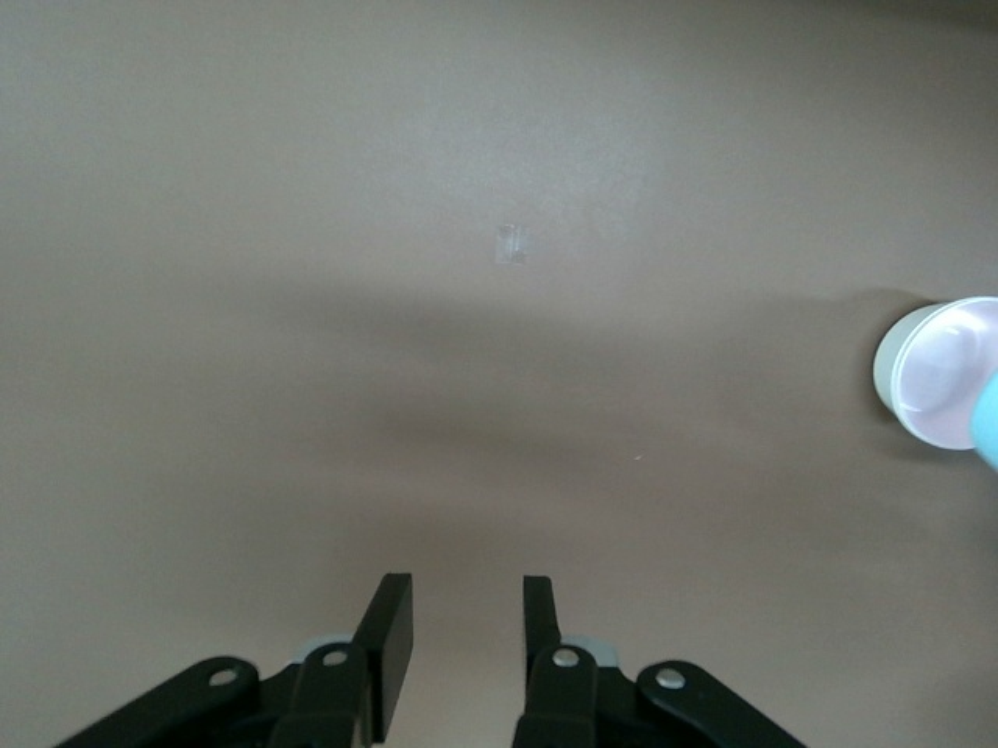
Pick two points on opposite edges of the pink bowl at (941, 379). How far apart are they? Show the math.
Actual size ≈ 11.4 cm
Opposite edges: (935, 304), (935, 446)
Size in the image = 446 − 304 = 142 px
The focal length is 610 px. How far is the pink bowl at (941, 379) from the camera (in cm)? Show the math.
Depth = focal length × actual size ÷ size in the image = 610 × 11.4 ÷ 142 = 49.0 cm
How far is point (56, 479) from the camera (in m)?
0.52
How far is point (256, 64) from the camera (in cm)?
43.9
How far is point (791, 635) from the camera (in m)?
0.56
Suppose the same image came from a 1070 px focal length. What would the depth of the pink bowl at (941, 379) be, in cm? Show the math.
Depth = focal length × actual size ÷ size in the image = 1070 × 11.4 ÷ 142 = 85.9 cm
